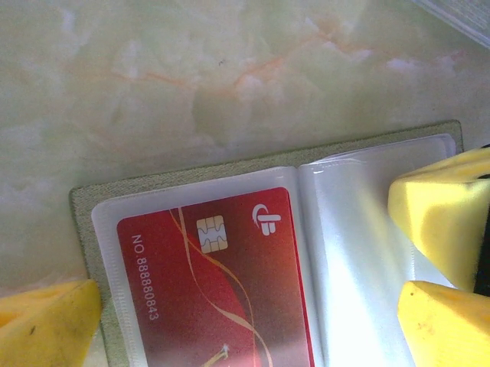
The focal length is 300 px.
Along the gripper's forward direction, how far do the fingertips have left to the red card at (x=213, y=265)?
0.7 centimeters
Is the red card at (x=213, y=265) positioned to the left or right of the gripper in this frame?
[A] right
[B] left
[B]
